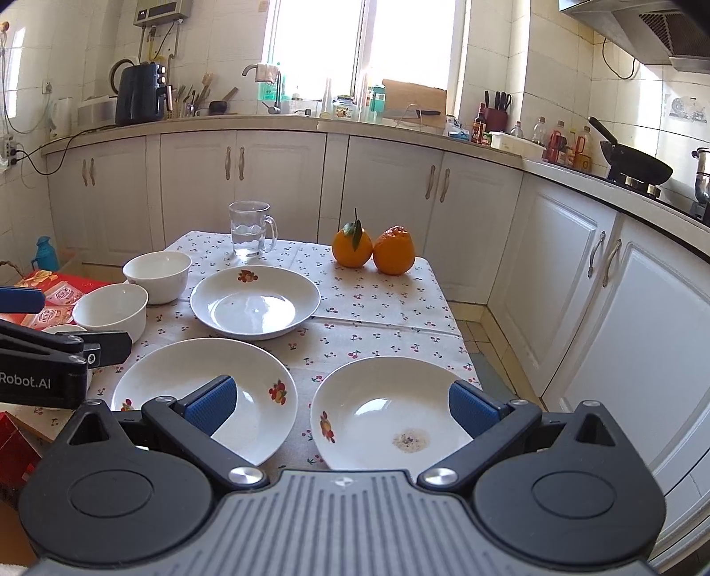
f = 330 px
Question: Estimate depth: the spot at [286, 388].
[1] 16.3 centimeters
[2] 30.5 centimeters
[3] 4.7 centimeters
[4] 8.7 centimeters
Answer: 2

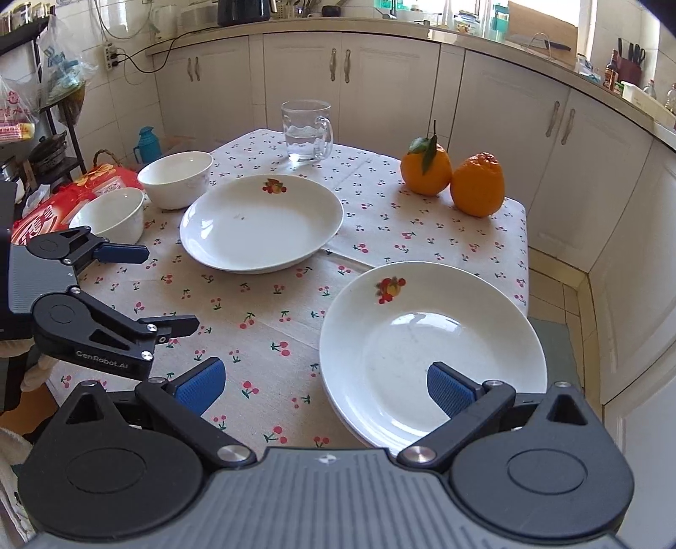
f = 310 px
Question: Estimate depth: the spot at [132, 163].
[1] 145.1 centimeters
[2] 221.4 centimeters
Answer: 1

